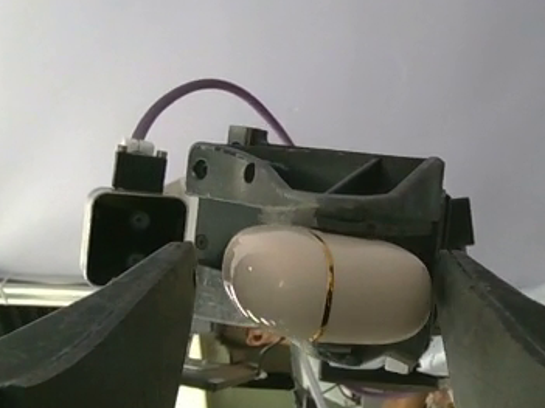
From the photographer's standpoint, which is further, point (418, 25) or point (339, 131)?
point (339, 131)

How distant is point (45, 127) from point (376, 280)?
0.695 m

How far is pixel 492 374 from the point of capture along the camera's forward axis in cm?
9.9

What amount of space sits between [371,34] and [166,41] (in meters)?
0.226

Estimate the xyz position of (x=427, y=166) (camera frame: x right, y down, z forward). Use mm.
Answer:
(53, -13, 202)

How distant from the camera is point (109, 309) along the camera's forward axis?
0.332 feet

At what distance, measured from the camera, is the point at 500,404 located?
0.312 feet

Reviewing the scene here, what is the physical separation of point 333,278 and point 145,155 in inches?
6.48

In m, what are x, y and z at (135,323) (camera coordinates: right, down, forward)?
(-0.023, 0.020, 0.106)

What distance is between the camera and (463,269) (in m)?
0.122

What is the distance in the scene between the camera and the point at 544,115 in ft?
2.213

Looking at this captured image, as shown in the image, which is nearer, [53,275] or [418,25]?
[418,25]

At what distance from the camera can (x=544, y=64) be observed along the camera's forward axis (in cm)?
64.4

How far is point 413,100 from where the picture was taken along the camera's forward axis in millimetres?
683

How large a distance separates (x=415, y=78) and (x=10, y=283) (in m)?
0.607

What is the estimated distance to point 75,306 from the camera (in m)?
0.103

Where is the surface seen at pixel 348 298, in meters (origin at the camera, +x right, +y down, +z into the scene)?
(0.017, 0.021, 0.132)

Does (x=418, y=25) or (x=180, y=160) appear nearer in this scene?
(x=418, y=25)

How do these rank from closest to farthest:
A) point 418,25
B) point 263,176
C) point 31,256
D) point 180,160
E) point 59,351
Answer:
point 59,351
point 263,176
point 418,25
point 180,160
point 31,256

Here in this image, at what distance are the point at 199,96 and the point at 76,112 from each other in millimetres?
151

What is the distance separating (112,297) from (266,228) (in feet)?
0.152

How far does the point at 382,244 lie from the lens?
14.3 cm

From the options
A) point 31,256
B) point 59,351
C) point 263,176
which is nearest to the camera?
point 59,351
